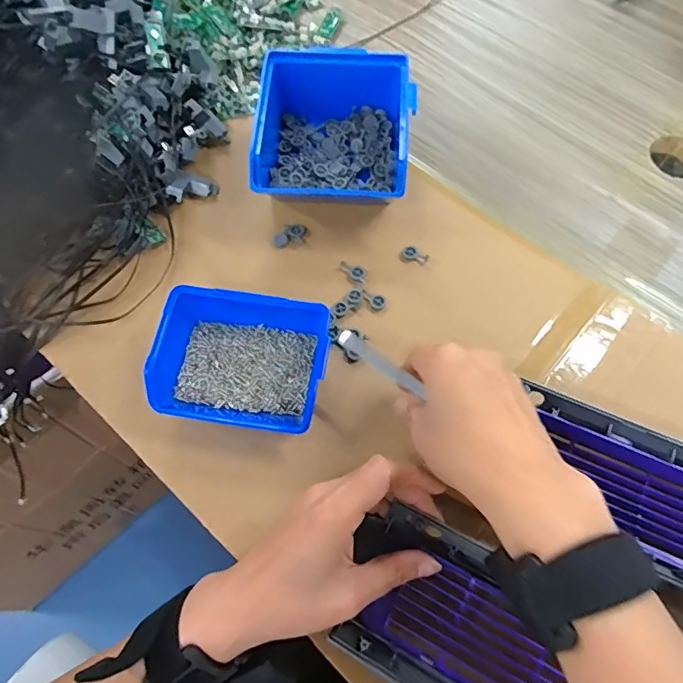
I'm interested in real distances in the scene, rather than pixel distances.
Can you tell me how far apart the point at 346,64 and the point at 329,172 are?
0.090 m

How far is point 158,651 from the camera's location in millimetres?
253

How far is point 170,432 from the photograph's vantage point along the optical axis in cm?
35.2

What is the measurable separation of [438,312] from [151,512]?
0.848 m

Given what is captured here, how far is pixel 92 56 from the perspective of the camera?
42.3 centimetres

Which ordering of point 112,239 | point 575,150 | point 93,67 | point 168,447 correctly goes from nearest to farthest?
point 168,447, point 112,239, point 93,67, point 575,150

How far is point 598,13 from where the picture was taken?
56.0 cm

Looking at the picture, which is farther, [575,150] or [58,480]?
[58,480]

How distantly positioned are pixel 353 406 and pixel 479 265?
0.509 ft

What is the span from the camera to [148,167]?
40.0 centimetres

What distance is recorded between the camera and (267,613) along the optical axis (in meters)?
0.258

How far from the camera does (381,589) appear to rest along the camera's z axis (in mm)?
267

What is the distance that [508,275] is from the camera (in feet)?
1.300

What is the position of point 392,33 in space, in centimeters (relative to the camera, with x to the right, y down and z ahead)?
(5.4, -32.2, 53.6)

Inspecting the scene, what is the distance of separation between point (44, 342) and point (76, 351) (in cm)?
2.3

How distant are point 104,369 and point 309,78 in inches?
11.45

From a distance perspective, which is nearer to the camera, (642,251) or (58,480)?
(642,251)

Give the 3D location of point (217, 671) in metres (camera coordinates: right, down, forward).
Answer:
(-0.066, 0.175, 0.263)

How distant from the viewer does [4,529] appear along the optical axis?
2.351 ft

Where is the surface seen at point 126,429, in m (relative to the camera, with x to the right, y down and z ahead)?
(-0.153, 0.063, 0.359)

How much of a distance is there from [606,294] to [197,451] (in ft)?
1.069

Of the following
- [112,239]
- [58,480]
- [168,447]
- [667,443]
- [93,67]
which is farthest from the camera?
[58,480]

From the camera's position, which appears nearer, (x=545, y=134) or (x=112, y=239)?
(x=112, y=239)
